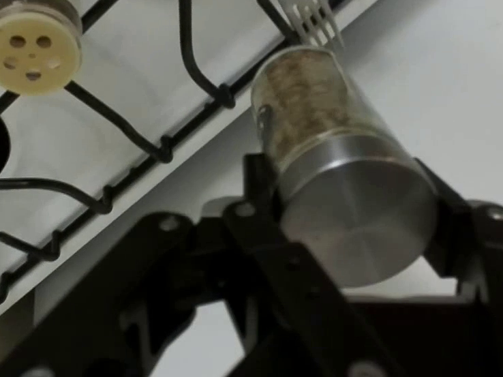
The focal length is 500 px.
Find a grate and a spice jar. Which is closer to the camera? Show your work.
Grate: at (186, 33), depth ≈ 28.3 cm
Spice jar: at (333, 155), depth ≈ 13.1 cm
Comparison: 13.1 < 28.3
Answer: spice jar
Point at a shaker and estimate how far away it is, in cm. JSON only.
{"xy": [30, 5], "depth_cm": 20.7}
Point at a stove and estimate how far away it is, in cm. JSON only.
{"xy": [125, 62], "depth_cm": 33.8}
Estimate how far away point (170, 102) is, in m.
0.363
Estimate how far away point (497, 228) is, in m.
0.118
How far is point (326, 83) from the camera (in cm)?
16.6
